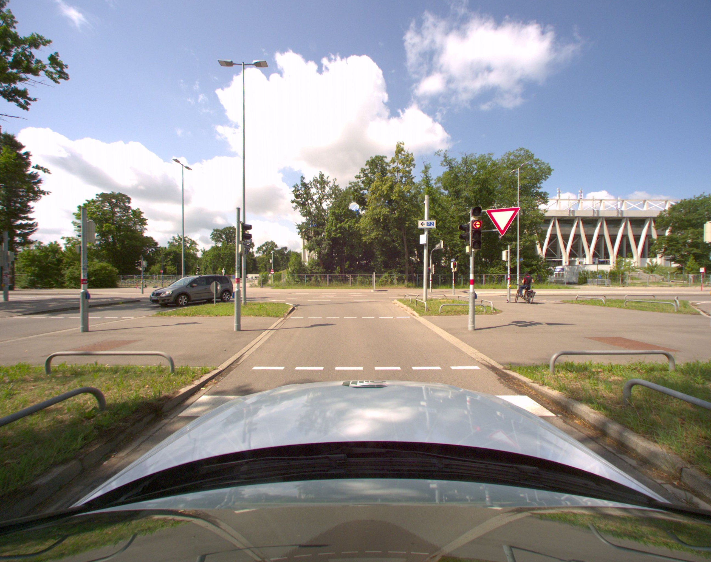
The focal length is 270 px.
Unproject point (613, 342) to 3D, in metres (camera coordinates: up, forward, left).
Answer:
(-1.41, 5.98, -5.70)

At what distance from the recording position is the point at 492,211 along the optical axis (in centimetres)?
740

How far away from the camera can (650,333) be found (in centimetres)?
687

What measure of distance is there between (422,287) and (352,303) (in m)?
24.9

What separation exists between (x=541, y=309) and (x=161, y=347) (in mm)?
14165

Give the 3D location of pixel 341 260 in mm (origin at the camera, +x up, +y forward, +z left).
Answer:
(3237, 45890, 3315)

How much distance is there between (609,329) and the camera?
24.3ft

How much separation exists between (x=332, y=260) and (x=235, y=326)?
37.5 metres

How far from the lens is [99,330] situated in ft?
25.3

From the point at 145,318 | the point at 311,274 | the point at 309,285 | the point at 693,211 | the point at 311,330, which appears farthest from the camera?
the point at 693,211

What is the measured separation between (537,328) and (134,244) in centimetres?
8046

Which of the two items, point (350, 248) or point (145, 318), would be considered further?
point (350, 248)

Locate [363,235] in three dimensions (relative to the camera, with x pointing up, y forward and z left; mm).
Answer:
(7031, 42738, -528)

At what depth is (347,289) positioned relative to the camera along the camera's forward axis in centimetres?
3727

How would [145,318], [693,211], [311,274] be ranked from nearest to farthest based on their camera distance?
[145,318]
[311,274]
[693,211]

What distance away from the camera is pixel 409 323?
348 inches

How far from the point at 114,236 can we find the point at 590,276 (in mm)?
99614

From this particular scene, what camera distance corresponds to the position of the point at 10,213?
41863mm

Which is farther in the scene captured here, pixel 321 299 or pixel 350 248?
pixel 350 248

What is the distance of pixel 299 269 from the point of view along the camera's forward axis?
42.7 metres

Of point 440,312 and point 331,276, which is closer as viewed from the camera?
point 440,312

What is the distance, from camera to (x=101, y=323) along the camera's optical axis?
29.7 ft

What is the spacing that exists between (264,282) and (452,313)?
4032cm
